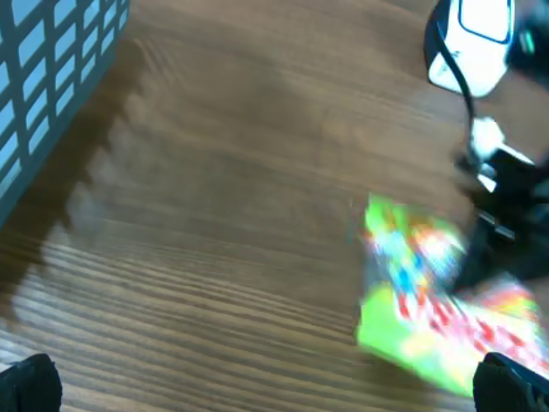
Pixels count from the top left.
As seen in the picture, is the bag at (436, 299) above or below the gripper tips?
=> above
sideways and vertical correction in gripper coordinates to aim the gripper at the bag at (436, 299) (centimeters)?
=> right 11.7 and down 10.0
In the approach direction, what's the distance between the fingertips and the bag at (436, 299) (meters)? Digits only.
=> 0.169
